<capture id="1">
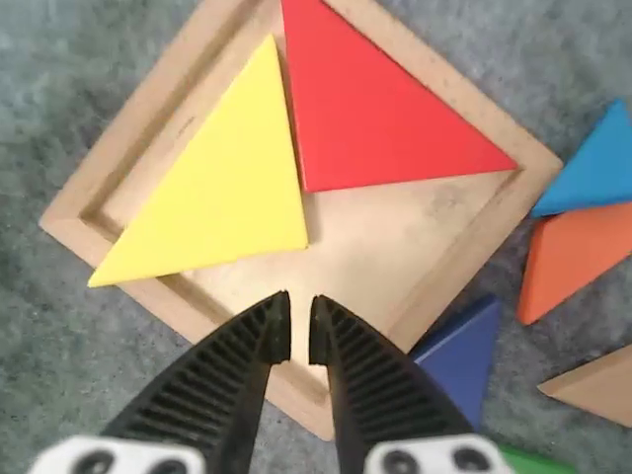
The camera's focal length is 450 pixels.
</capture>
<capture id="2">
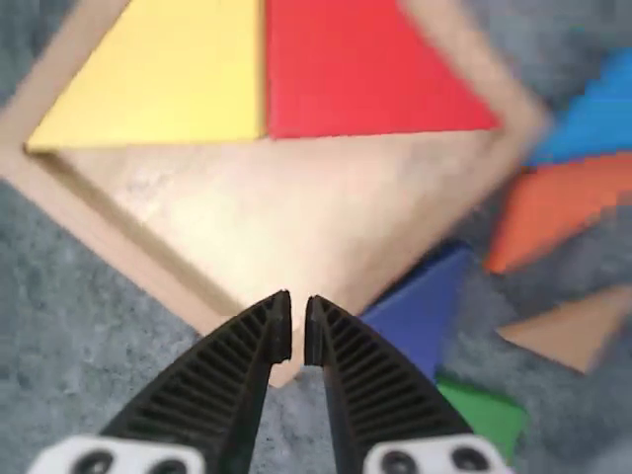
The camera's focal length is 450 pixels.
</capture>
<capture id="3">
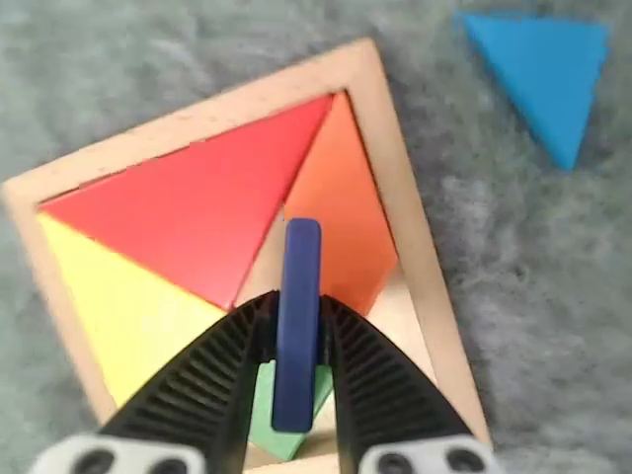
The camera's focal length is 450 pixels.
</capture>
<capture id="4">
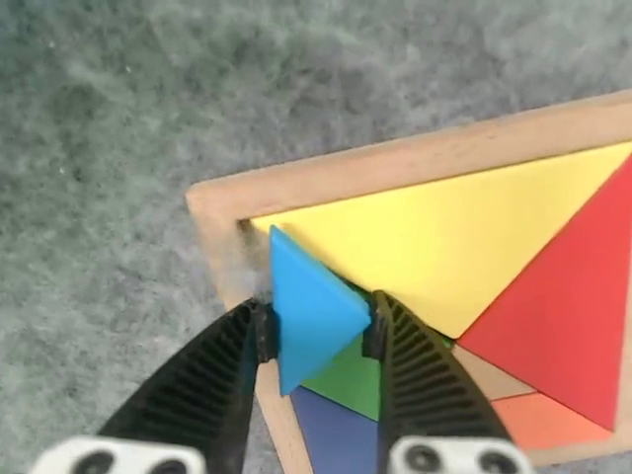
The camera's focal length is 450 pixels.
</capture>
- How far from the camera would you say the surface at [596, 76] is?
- 11.5 cm.
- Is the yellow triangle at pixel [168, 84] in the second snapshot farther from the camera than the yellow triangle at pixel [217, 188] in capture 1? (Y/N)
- N.
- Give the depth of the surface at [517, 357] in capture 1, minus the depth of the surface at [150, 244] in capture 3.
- 2.3 cm.
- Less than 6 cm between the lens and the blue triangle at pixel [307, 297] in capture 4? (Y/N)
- N.
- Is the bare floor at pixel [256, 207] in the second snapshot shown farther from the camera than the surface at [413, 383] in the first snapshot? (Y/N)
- Y.
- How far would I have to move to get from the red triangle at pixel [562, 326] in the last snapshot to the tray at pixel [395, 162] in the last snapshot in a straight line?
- 7.3 cm.
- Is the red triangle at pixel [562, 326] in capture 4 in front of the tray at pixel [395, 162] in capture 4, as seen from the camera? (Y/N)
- N.
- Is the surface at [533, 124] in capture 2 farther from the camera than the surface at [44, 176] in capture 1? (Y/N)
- N.
